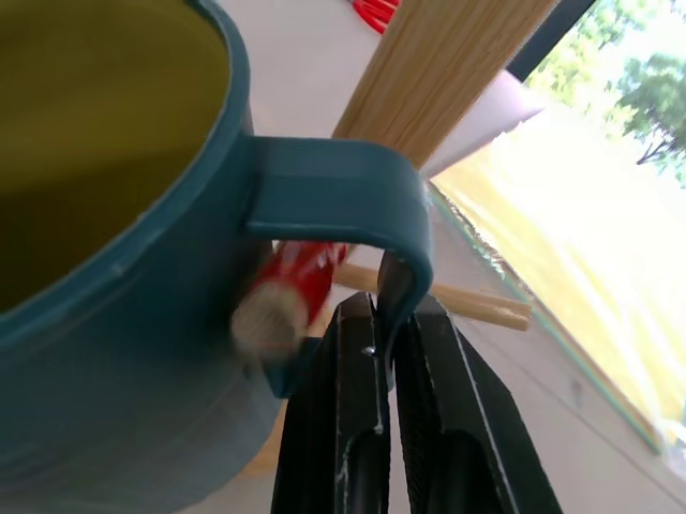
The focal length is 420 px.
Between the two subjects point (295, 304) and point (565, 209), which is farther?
point (565, 209)

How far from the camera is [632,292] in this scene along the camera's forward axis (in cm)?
38.5

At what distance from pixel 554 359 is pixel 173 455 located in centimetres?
32.4

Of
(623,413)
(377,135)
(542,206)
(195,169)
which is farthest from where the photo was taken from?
(542,206)

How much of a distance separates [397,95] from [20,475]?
0.099 m

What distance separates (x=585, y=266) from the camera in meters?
0.380

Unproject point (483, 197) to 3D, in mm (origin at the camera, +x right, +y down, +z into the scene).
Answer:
(134, -54, 386)

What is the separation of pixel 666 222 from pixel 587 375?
25.0cm

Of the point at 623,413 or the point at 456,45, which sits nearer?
the point at 456,45

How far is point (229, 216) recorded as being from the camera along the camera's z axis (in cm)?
5.7

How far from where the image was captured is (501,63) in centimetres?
9.0

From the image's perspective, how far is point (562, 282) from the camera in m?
0.358

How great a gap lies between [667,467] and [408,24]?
1.303 feet

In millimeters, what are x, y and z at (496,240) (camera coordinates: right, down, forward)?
(137, -14, 363)

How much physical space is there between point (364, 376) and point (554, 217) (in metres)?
0.394

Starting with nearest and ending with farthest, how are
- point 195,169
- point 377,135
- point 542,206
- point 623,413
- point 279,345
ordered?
point 195,169 < point 279,345 < point 377,135 < point 623,413 < point 542,206

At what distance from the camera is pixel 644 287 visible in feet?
1.296

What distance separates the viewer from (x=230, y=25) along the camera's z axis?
0.069 meters

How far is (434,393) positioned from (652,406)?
0.377 meters

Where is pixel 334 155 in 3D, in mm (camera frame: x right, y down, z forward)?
(0, -16, 67)

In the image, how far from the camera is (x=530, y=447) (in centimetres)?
6.0

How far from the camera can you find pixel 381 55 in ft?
0.314

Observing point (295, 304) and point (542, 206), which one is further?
point (542, 206)
